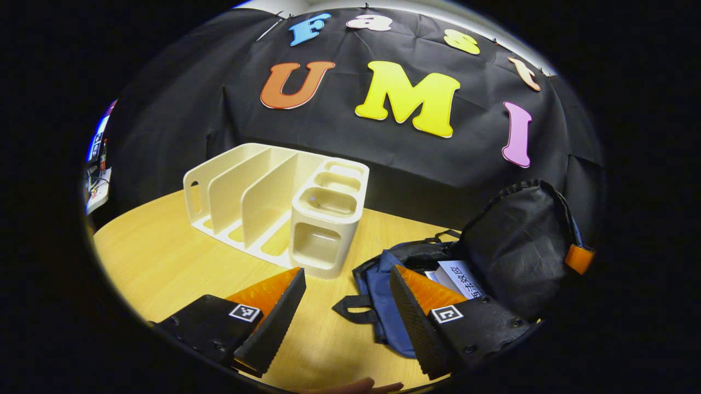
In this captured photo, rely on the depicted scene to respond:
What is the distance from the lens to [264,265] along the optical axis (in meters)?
0.250

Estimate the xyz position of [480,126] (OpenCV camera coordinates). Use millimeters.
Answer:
(454, -290, 426)

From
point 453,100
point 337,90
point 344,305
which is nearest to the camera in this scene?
point 344,305

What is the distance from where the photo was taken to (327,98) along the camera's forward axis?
1.737 feet

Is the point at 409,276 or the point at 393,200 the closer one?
the point at 409,276

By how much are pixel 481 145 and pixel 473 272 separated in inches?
18.65

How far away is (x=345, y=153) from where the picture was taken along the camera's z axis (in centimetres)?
56.7

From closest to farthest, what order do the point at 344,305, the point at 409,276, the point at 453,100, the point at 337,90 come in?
the point at 409,276 → the point at 344,305 → the point at 453,100 → the point at 337,90

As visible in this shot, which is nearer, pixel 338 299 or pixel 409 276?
pixel 409 276

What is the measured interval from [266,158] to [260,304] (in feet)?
1.297

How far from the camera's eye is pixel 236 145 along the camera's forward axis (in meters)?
0.630

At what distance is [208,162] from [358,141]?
1.490ft

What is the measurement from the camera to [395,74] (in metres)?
0.451

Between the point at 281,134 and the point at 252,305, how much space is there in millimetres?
650

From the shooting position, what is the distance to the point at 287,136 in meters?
0.581

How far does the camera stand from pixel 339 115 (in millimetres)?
542

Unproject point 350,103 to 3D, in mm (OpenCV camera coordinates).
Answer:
(1, -384, 525)

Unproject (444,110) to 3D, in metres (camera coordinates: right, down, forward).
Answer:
(0.324, -0.344, 0.452)

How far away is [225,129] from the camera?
0.615m

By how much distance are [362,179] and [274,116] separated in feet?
1.708

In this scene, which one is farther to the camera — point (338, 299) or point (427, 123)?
point (427, 123)

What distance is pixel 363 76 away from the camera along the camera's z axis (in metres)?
0.483

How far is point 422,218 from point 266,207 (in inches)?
20.17
